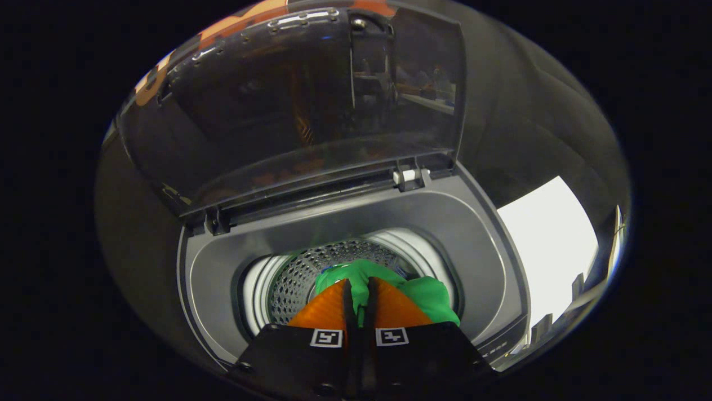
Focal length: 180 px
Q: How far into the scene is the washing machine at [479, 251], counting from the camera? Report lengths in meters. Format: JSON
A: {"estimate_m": 0.155}
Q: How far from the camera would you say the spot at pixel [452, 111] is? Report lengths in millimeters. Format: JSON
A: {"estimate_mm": 148}
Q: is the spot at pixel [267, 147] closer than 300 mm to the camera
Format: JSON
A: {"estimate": true}
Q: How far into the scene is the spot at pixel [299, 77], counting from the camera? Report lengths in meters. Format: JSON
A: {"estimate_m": 0.104}
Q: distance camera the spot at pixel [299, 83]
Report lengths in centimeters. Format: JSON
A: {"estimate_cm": 10.8}
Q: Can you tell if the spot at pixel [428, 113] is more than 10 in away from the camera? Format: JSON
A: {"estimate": false}
